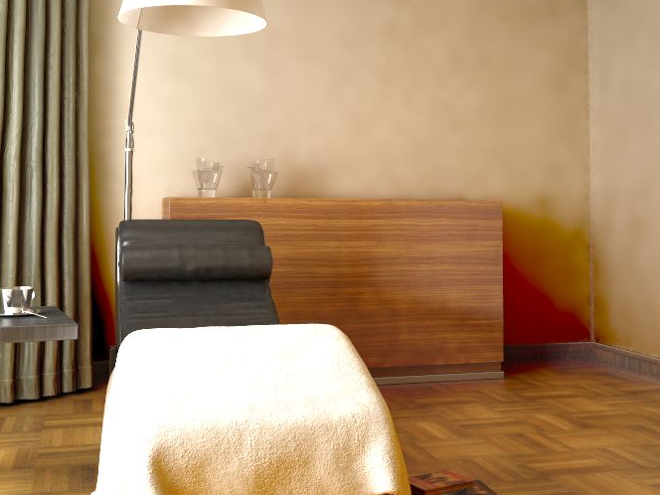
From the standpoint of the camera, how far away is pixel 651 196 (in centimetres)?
455

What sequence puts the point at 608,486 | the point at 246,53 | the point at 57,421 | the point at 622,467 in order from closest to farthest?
the point at 608,486 → the point at 622,467 → the point at 57,421 → the point at 246,53

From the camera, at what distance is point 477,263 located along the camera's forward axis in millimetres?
4442

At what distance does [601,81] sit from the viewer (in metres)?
4.95

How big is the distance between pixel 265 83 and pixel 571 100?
181 cm

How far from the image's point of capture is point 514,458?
307 centimetres

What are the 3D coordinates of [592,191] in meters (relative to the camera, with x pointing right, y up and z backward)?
(1.53, 0.33, -5.08)

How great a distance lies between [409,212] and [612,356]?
5.04ft

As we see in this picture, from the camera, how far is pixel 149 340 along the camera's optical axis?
2323 mm

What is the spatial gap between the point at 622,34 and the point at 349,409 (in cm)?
342

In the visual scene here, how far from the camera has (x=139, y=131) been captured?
14.4 ft

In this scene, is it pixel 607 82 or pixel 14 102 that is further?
pixel 607 82

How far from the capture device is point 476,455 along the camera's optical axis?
311 centimetres

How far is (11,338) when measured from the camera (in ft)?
7.97

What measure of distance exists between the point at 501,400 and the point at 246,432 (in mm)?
2209

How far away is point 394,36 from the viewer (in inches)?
187

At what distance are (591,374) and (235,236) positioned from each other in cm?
219

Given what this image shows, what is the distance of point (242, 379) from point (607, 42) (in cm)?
356

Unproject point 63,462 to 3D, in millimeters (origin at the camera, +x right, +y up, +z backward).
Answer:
(-882, -705, -3014)

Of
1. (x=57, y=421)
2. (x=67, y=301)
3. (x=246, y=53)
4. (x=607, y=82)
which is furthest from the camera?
(x=607, y=82)

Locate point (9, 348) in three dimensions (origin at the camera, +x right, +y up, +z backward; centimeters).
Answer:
(-136, -42, -382)

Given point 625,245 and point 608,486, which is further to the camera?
point 625,245

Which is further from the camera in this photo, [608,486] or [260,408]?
[608,486]
